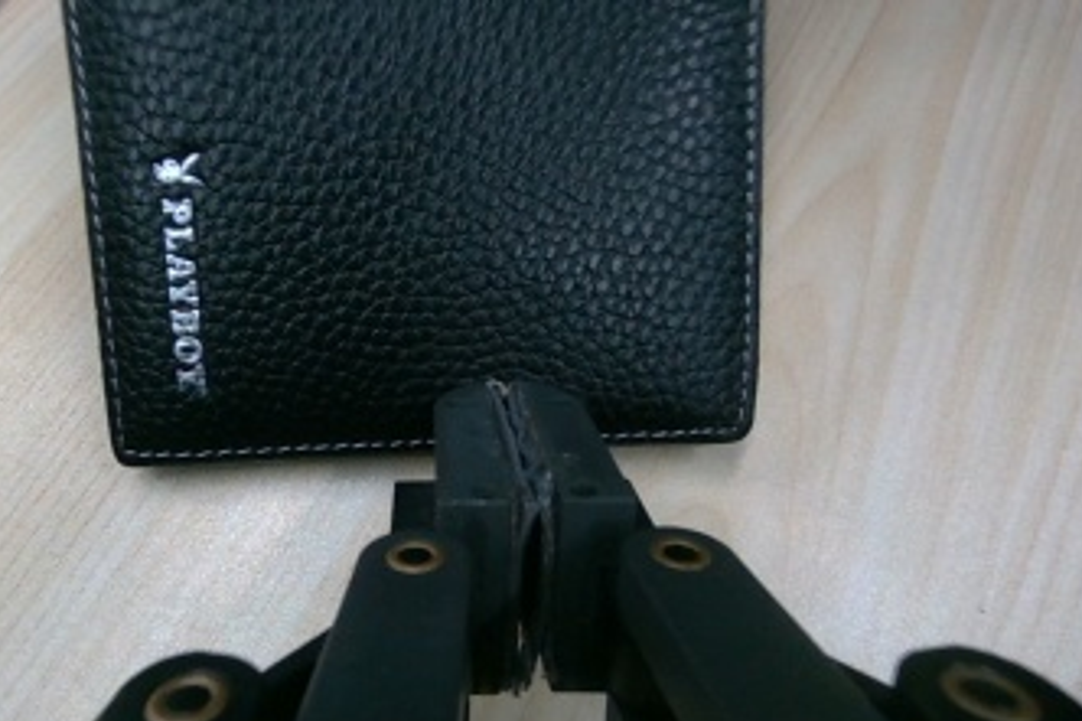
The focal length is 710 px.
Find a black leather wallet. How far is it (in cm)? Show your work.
Pixel: (418, 187)
Opposite edges: (89, 231), (757, 231)
Apparent span = 757 − 89 = 668 px
Actual span ≈ 10.2 cm
Depth = focal length × actual span / apparent span = 710 × 10.2 / 668 = 10.8 cm
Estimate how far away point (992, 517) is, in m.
0.110
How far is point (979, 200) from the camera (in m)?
0.131
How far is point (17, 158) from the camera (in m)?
0.136
